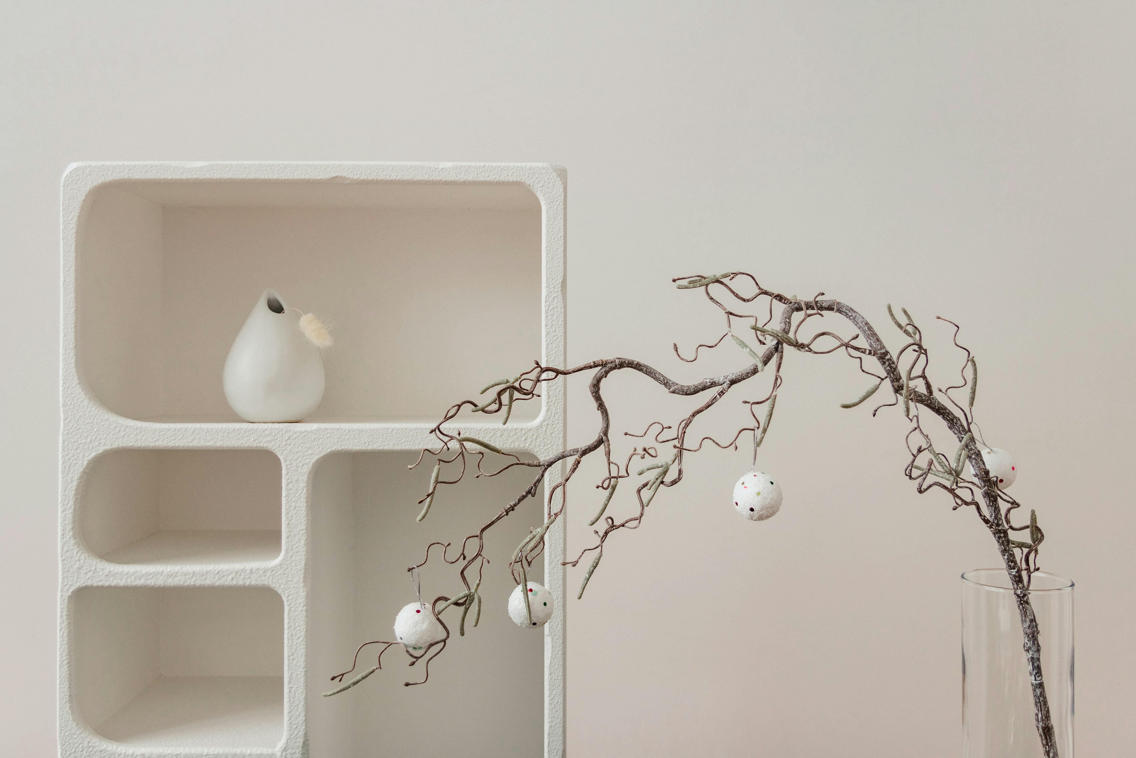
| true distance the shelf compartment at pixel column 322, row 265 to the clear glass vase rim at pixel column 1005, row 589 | 77.3 cm. |
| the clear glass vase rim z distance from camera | 81.4 cm. |
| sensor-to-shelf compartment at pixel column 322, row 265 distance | 117.8 cm. |
